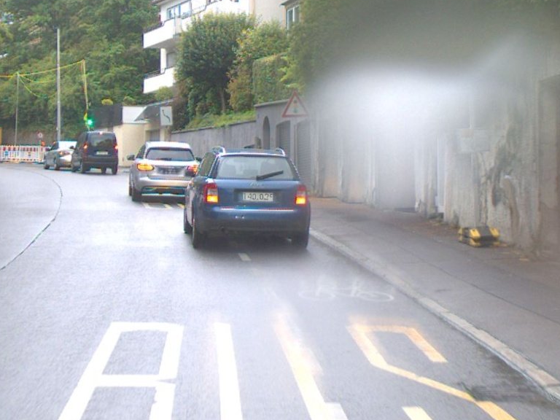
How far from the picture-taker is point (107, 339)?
9.32 meters

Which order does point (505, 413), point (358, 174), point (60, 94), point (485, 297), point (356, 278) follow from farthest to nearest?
point (60, 94) → point (358, 174) → point (356, 278) → point (485, 297) → point (505, 413)

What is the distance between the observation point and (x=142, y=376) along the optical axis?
7842 mm

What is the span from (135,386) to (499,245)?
34.3ft

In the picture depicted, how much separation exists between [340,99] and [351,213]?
3.44m

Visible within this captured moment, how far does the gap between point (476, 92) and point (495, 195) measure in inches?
61.3

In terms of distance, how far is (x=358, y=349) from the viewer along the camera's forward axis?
30.0 feet

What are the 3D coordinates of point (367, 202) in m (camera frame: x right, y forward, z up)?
(2.03, 27.38, 0.17)

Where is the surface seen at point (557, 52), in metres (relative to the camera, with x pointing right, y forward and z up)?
(3.58, 15.04, 1.93)

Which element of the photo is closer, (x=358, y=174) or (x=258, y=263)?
(x=258, y=263)

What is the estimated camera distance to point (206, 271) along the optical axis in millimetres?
14305

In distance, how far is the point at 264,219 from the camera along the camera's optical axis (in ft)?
54.4

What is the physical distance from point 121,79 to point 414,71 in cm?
6014

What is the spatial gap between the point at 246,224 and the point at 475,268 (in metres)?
3.52

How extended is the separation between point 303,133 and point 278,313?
978 inches

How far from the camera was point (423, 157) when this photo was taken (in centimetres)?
2252

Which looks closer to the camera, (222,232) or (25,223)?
(222,232)

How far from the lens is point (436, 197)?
22.0 m

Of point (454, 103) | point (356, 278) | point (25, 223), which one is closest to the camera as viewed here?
point (356, 278)

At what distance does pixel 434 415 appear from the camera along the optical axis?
6.81 m

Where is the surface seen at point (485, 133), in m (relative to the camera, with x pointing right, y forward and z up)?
(3.04, 17.39, 1.07)

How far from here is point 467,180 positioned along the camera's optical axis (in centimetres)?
1945

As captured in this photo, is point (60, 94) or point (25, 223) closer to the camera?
point (25, 223)
